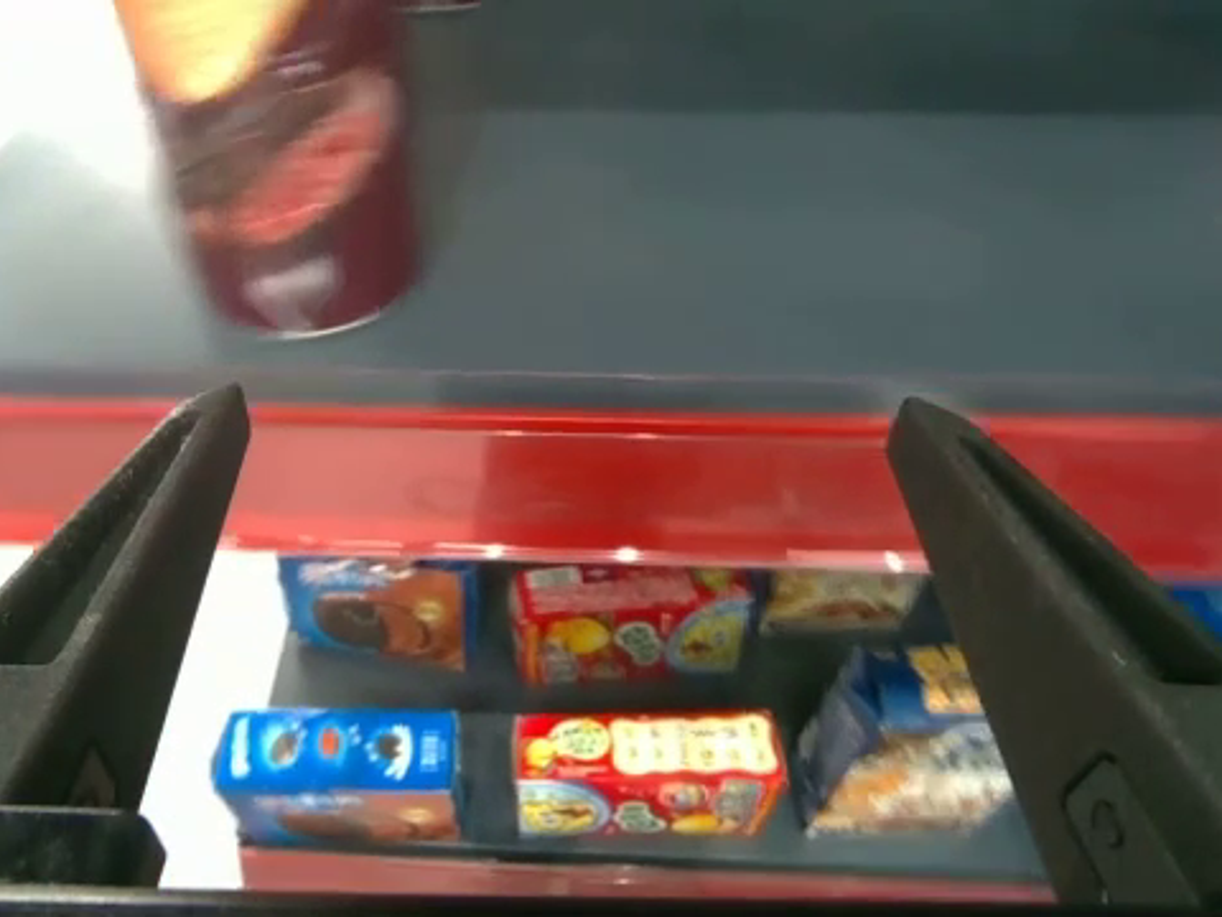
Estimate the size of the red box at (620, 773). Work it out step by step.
Actual size: about 15.8 cm
Endpoints: (515, 775), (785, 772)
Apparent size = sqrt((785 - 515)^2 + (775 - 772)^2) = 270 px
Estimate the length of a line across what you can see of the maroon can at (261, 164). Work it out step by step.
Actual size: about 5.6 cm
Endpoints: (171, 170), (405, 156)
Apparent size = sqrt((405 - 171)^2 + (170 - 156)^2) = 234 px
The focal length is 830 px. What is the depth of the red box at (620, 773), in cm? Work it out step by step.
Distance from the camera = focal length * actual size / apparent size = 830 * 15.8 / 270 = 48.6 cm
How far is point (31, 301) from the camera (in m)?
0.240
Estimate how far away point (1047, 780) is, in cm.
9.0
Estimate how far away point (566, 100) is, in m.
0.303
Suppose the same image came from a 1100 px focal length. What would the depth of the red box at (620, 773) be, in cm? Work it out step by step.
Distance from the camera = focal length * actual size / apparent size = 1100 * 15.8 / 270 = 64.4 cm
